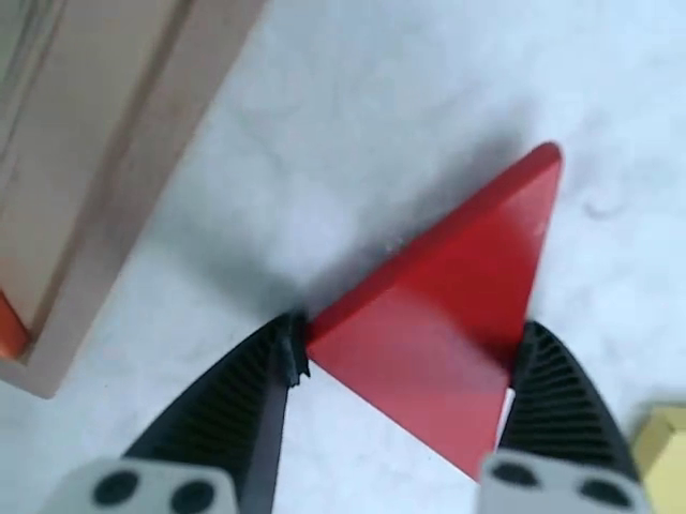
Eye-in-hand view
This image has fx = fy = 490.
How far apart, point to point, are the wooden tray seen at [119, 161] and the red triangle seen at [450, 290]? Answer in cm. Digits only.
8.0

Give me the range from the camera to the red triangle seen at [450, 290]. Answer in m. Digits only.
0.111

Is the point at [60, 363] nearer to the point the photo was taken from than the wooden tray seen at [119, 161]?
no

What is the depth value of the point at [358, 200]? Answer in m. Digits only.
0.114

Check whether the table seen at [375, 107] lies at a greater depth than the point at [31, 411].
no

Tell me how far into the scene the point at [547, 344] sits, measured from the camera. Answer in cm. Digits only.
11.3

